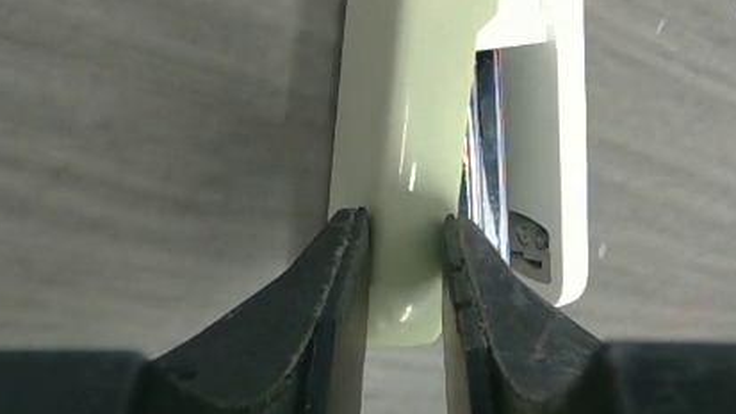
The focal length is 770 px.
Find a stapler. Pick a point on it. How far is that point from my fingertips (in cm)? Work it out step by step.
Where the fingertips would meet: pixel (400, 231), depth ~ 14.9 cm
Stapler: pixel (462, 52), depth ~ 15.0 cm
Ahead = object depth - fingertip depth = 15.0 - 14.9 = 0.1 cm
Right of the fingertips ~ 1.2 cm
Down from the fingertips ~ -3.4 cm
Distance = sqrt(ahead**2 + right**2 + down**2) = sqrt(0.1**2 + 1.2**2 + (-3.4)**2) = 3.6 cm
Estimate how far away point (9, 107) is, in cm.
13.4
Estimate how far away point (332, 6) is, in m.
0.16
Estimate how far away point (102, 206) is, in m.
0.14
